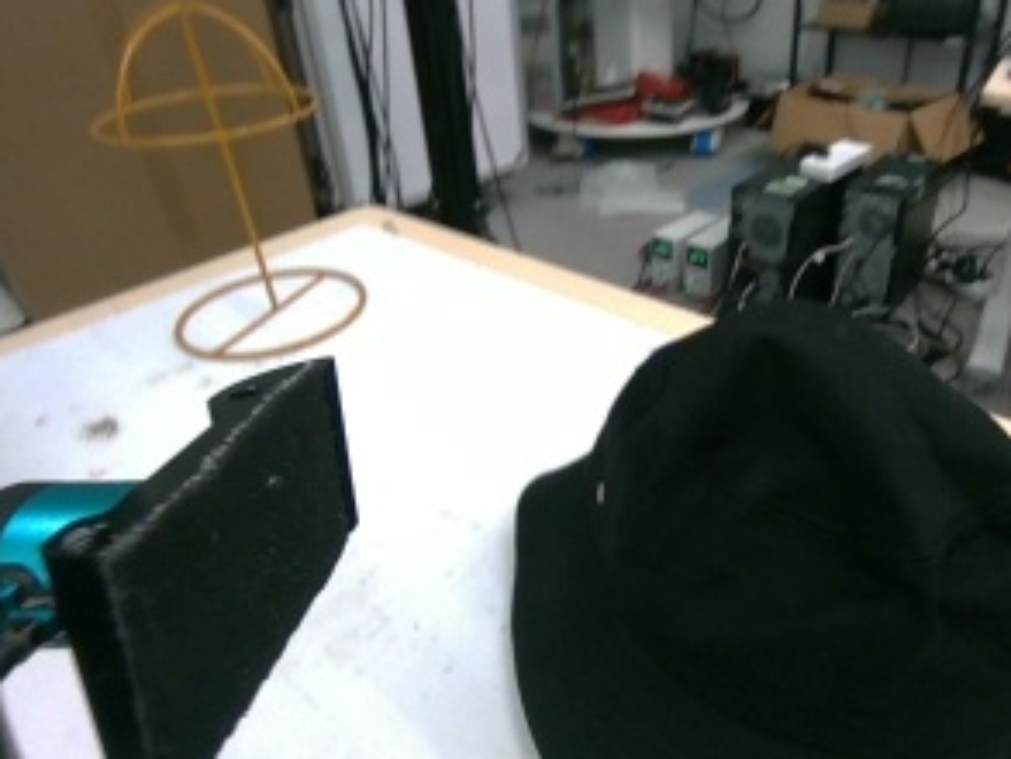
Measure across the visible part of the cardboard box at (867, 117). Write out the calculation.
Real size ≈ 66.1 cm
Edges: (779, 113), (972, 122)
Size in pixels = √((972 - 779)² + (122 - 113)²) = 193 px
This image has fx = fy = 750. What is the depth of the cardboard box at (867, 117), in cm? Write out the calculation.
Depth = focal length · real size / size in pixels = 750 · 66.1 / 193 = 256.9 cm
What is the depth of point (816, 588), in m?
0.268
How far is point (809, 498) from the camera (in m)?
0.275
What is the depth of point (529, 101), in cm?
312.9
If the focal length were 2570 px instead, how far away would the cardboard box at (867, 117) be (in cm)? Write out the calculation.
Depth = focal length · real size / size in pixels = 2570 · 66.1 / 193 = 880.2 cm
